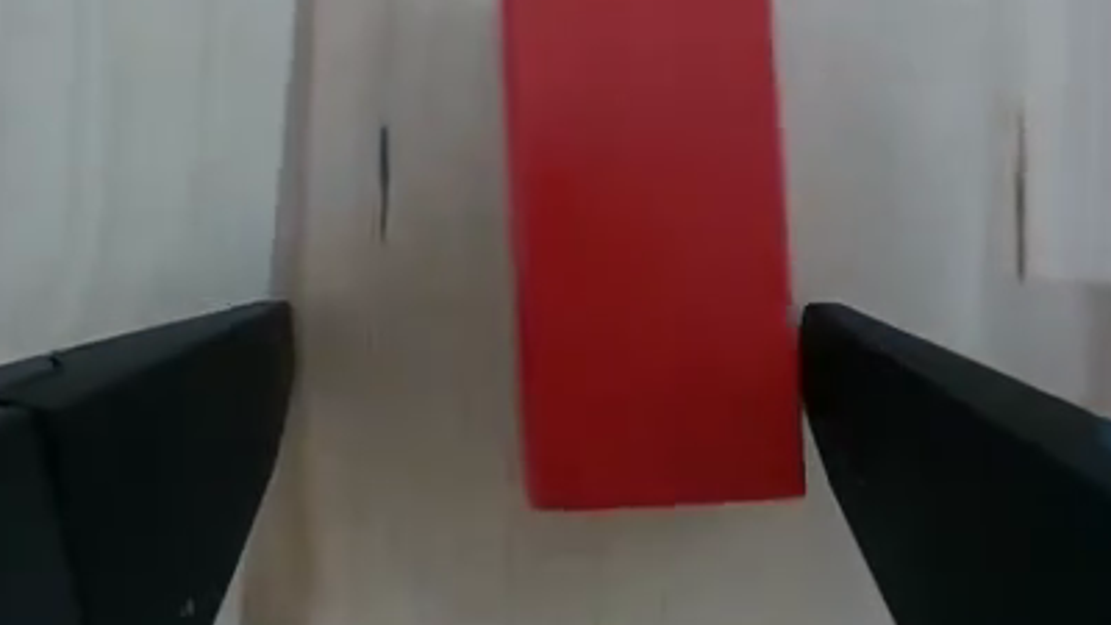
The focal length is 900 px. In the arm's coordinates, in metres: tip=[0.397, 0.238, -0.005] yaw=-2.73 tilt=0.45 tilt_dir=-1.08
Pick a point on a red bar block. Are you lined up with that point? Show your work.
Red bar block: at (648, 226)
Where the gripper would land: (545, 349)
Gap right in the picture ~ 0.010 m
Gap up in the picture ~ 0.013 m
Picture right, in the arm's axes = (cos(yaw), sin(yaw)) = (cos(-2.73), sin(-2.73)) = (-0.916, -0.400)
Picture up, in the arm's axes = (-sin(yaw), cos(yaw)) = (0.400, -0.916)
Move = gap right * picture right + gap up * picture up = 0.010 * (-0.916, -0.400) + 0.013 * (0.400, -0.916) = (-0.004, -0.016) m
Goal = tip + move = (0.397, 0.238) + (-0.004, -0.016) = (0.393, 0.222) m
Length of the move = sqrt((-0.004)**2 + (-0.016)**2) = 0.016 m
Lined up (within 0.02 m)? 0.016 < 0.02, so yes
